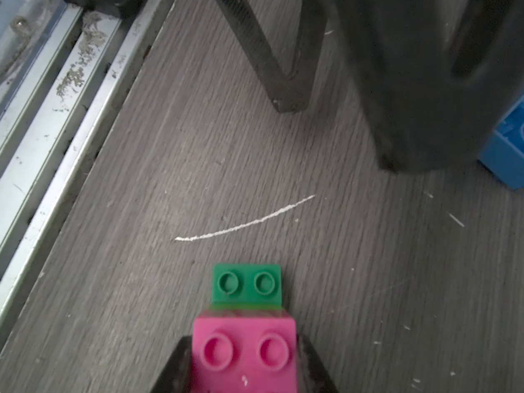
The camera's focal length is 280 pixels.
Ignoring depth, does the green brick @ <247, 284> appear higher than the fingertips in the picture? Yes.
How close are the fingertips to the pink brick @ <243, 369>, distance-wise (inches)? From the end effector fingertips to the pink brick @ <243, 369> it is 0.5 in.
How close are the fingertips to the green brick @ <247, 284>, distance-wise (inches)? From the end effector fingertips to the green brick @ <247, 284> it is 1.2 in.
